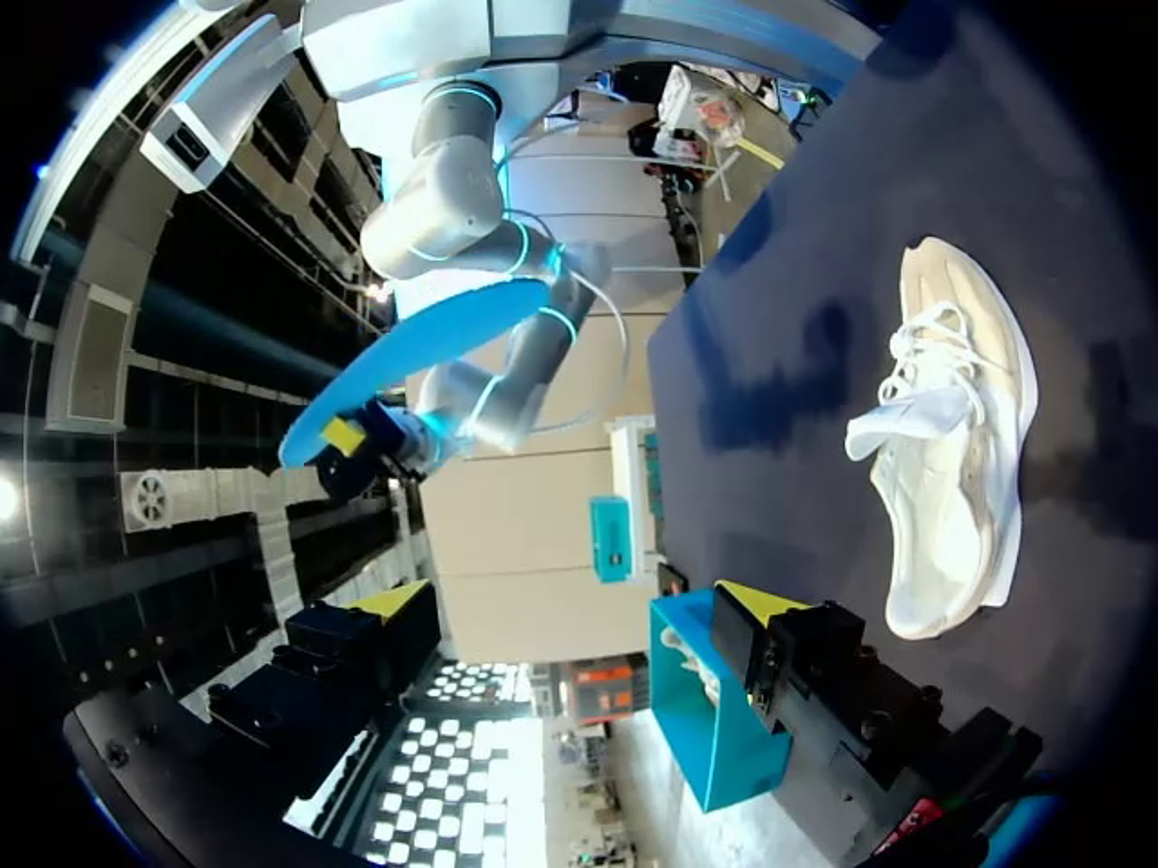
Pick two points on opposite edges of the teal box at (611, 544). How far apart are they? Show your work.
True size ≈ 41.9 cm
Opposite edges: (608, 496), (614, 581)
Size in pixels = √((614 - 608)² + (581 - 496)²) = 85 px
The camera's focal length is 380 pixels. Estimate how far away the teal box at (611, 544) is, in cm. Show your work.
Depth = focal length · true size / size in pixels = 380 · 41.9 / 85 = 187.3 cm
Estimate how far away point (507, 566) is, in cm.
241.0
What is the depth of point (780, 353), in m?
0.461
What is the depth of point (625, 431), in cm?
180.9
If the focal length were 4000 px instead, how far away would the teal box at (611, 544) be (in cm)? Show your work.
Depth = focal length · true size / size in pixels = 4000 · 41.9 / 85 = 1971.8 cm
